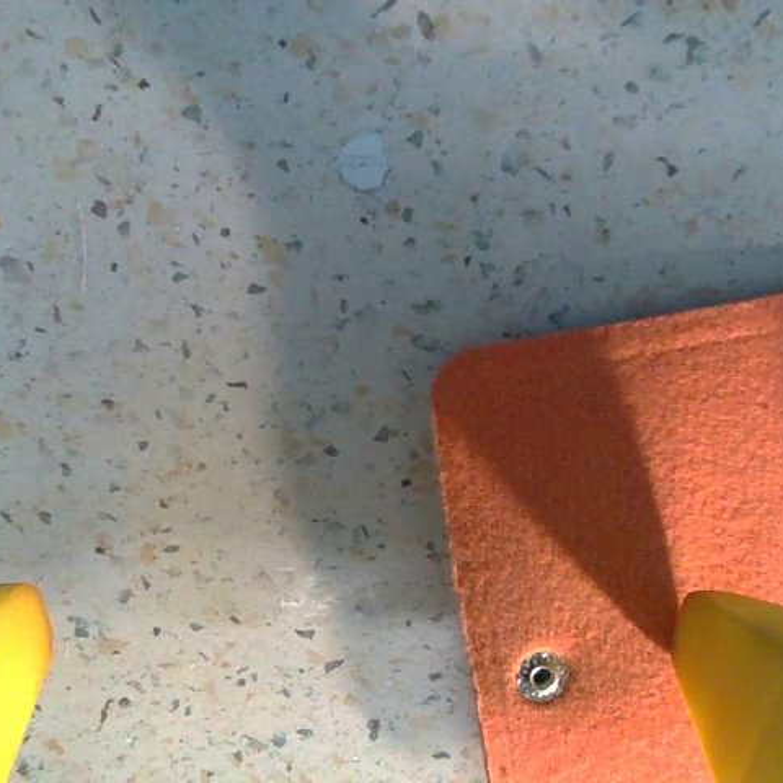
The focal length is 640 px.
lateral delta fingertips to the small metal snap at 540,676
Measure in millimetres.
30 millimetres to the right
